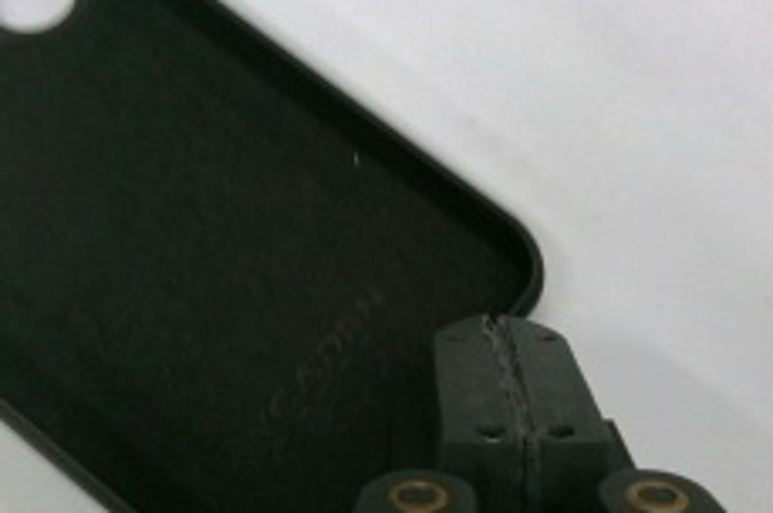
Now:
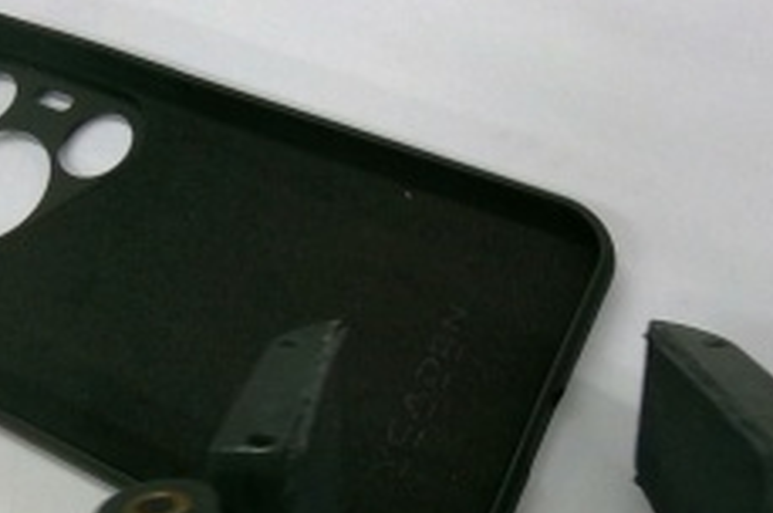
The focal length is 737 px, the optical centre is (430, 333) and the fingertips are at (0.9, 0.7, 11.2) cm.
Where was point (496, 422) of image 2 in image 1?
[382, 419]
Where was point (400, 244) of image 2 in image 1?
[333, 209]
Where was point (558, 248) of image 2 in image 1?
[490, 260]
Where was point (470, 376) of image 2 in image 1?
[369, 366]
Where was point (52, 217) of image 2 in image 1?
out of view
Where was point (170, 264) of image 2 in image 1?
[83, 158]
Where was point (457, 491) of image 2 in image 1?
[326, 477]
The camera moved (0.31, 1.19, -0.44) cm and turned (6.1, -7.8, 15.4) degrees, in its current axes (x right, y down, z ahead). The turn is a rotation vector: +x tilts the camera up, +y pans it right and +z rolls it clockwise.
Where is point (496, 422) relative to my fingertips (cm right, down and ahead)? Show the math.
Match in image 1: (382, 419)
Lens distortion: small
Without the rotation = (382, 419) rotated by (-6.1, 7.8, -15.4) degrees = (517, 496)
Parallax in y = 496 - 422 = 74 px
Pixels from centre = 496 - 333 = 163 px
Depth = (focal length * move down - pixels from centre * move ahead) / parallax = (737 * 1.19 - 163 * (-0.44)) / 74 = (877.03 - (-71.72)) / 74 = 948.75 / 74 = 12.8 cm
Right of the camera = (x - centre x) * depth / focal length = (496 - 430) * 12.8 / 737 = 1.1 cm
Down from the camera = (y - centre y) * depth / focal length = (422 - 333) * 12.8 / 737 = 1.5 cm
Offset = (right, down, depth) - fingertips = (1.1, 1.5, 12.8) - (0.9, 0.7, 11.2) = (0.2, 0.8, 1.6) cm
Between the fingers? maybe
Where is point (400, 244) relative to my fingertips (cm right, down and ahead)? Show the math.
Match in image 1: (333, 209)
Lens distortion: small
Without the rotation = (333, 209) rotated by (-6.1, 7.8, -15.4) degrees = (415, 305)
Parallax in y = 305 - 244 = 61 px
Pixels from centre = 305 - 333 = -28 px
Depth = (focal length * move down - pixels from centre * move ahead) / parallax = (737 * 1.19 - (-28) * (-0.44)) / 61 = (877.03 - 12.32) / 61 = 864.71 / 61 = 14.2 cm
Right of the camera = (x - centre x) * depth / focal length = (400 - 430) * 14.2 / 737 = -0.6 cm
Down from the camera = (y - centre y) * depth / focal length = (244 - 333) * 14.2 / 737 = -1.7 cm
Offset = (right, down, depth) - fingertips = (-0.6, -1.7, 14.2) - (0.9, 0.7, 11.2) = (-1.5, -2.4, 3.0) cm
Between the fingers? no
